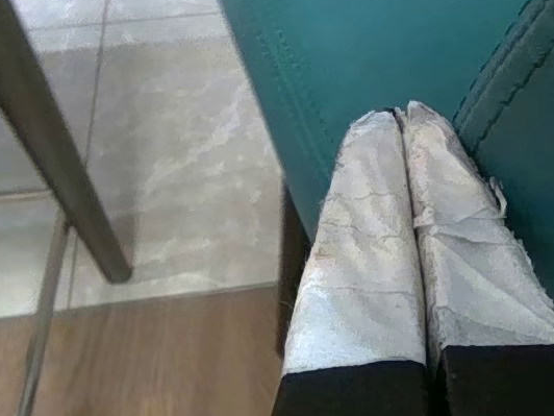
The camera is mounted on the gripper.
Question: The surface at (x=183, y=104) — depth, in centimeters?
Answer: ~114.9 cm

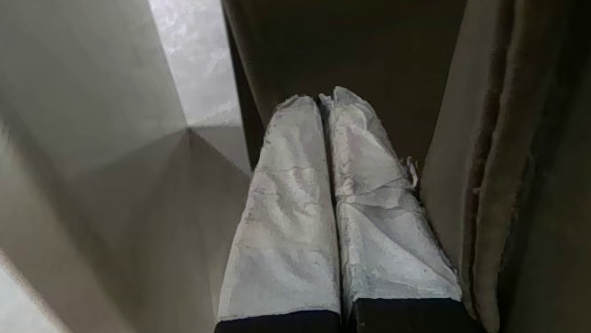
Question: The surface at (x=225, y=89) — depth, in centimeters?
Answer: ~110.7 cm

